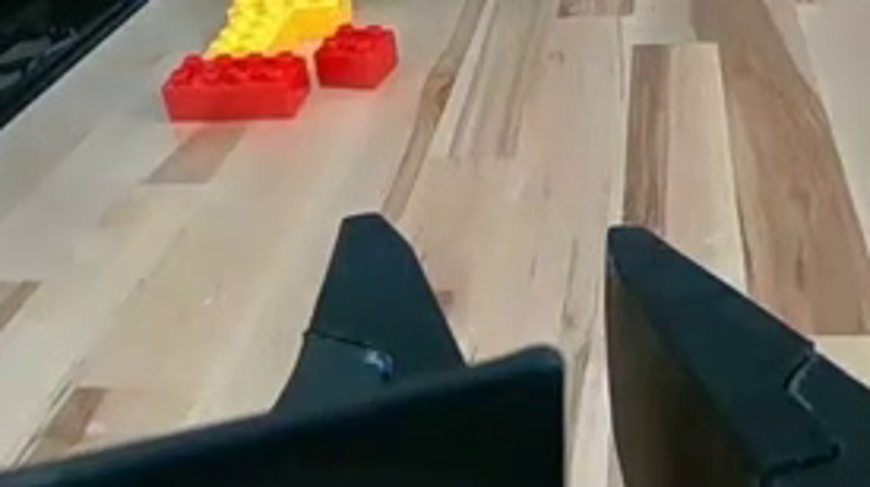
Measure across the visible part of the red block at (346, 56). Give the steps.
Physical size ≈ 4.2 cm
Edge pixels: (314, 56), (397, 56)
Apparent size = 397 − 314 = 83 px
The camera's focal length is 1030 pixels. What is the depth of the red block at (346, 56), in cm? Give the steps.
Depth = focal length × physical size ÷ apparent size = 1030 × 4.2 ÷ 83 = 52.1 cm
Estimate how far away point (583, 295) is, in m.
0.357
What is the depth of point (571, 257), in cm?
37.9
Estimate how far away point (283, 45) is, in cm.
55.4
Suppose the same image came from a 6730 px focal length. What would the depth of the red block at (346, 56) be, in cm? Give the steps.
Depth = focal length × physical size ÷ apparent size = 6730 × 4.2 ÷ 83 = 340.6 cm
